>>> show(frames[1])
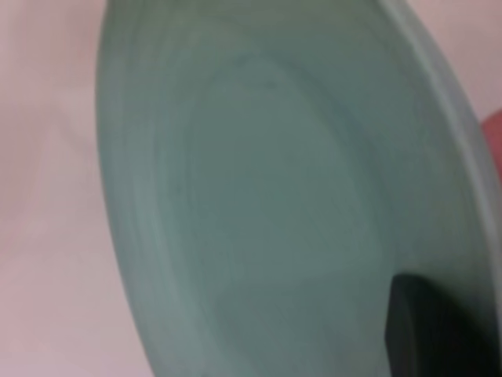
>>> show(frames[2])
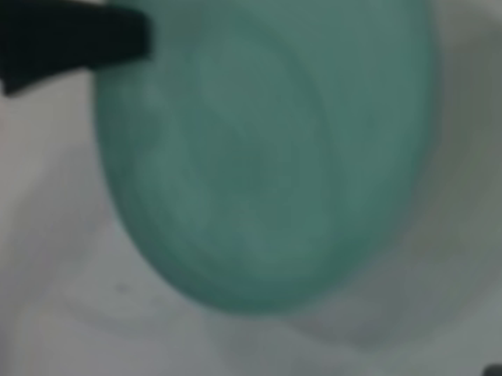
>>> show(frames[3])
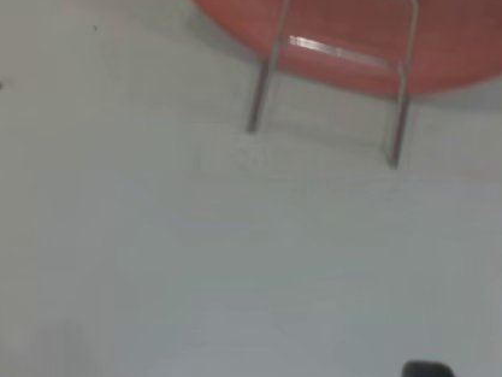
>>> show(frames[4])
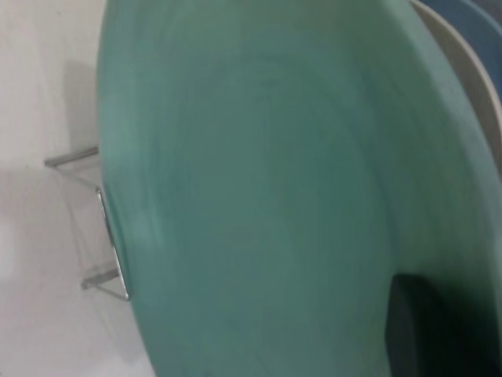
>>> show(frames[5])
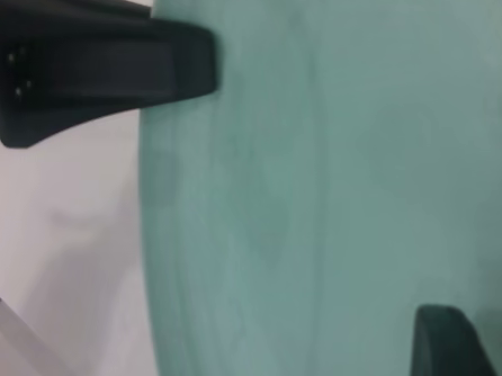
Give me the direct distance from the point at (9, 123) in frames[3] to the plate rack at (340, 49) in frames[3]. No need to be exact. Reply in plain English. Around 20 cm.
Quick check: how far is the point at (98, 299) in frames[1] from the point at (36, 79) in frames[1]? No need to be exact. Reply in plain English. About 16 cm, straight-line.
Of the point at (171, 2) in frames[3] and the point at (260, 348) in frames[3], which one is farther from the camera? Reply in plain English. It would be the point at (171, 2) in frames[3].
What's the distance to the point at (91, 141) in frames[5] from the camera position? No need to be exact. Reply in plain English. I'd estimate 57 cm.
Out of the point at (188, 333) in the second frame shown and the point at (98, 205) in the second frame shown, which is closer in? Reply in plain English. I'd say the point at (188, 333) in the second frame shown.
